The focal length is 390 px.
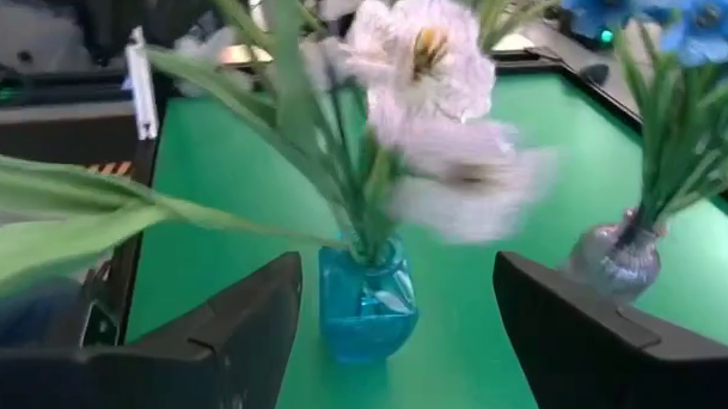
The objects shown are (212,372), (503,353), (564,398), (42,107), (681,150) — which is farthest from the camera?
(42,107)

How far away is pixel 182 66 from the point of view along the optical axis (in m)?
0.170

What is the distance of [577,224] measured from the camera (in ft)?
1.527

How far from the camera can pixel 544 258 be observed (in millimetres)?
424

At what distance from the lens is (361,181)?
0.199 m

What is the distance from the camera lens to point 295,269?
0.099 m

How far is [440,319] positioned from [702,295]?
0.279m

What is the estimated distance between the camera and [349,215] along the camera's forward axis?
218 mm

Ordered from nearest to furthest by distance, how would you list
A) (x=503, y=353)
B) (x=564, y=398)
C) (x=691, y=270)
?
(x=564, y=398), (x=503, y=353), (x=691, y=270)

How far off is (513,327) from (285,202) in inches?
15.01

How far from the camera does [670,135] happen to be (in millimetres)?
236

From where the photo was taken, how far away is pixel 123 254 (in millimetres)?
390

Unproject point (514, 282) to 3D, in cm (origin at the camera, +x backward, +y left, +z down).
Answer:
(-10.2, -3.9, 2.1)

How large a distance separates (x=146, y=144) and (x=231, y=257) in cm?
24.1

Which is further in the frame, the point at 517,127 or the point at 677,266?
the point at 517,127

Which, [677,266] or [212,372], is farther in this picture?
[677,266]

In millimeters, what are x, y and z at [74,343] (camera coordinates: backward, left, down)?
(-285, 213, 103)

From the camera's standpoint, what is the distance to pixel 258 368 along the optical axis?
0.075 meters

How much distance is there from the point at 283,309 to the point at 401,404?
0.262 m

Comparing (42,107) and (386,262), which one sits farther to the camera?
(42,107)

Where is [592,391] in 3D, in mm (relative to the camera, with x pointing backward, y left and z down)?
(-73, -43, 35)

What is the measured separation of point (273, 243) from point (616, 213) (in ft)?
1.367

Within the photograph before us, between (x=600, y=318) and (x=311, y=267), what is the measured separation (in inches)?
13.65
